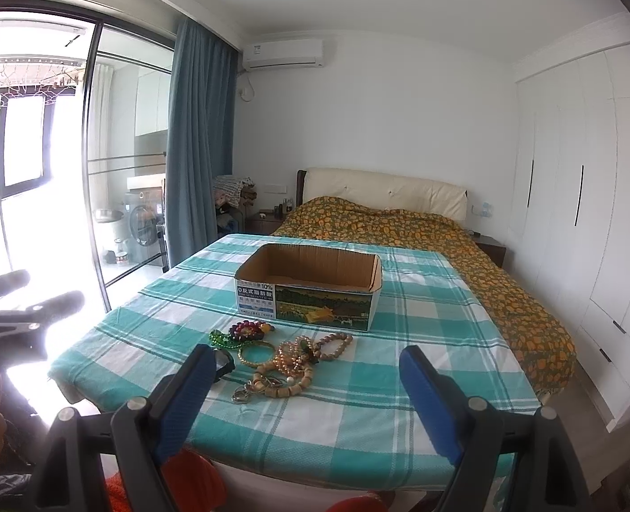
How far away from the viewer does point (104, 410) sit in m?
0.276

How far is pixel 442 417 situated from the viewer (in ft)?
0.253

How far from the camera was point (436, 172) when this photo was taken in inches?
101.10

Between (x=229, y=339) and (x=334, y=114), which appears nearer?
(x=229, y=339)

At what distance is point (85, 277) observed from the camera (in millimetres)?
1522

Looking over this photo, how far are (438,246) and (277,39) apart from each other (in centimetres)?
272.5

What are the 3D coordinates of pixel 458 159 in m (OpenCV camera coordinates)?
(1.513, -1.033, 2.474)

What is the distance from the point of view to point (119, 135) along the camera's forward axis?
7.685 feet

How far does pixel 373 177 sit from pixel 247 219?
1.373 metres

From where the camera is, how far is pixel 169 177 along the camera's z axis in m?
1.845

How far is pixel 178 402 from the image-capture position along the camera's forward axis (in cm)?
8.1

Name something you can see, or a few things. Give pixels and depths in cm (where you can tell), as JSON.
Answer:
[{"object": "open cardboard box", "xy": [309, 290], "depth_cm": 50.6}, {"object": "gold bangle", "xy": [258, 354]}, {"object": "flower brooch", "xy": [246, 330], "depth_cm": 48.3}, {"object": "checked table", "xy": [378, 400], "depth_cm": 35.0}]

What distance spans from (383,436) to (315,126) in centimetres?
283.8

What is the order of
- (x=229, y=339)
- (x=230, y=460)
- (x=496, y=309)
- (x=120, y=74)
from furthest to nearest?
1. (x=120, y=74)
2. (x=496, y=309)
3. (x=229, y=339)
4. (x=230, y=460)

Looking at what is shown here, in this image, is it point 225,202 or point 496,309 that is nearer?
point 496,309

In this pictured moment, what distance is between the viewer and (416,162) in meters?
2.574

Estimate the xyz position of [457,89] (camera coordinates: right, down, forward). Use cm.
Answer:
(152.0, -178.6, 223.0)

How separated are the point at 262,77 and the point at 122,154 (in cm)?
181.8
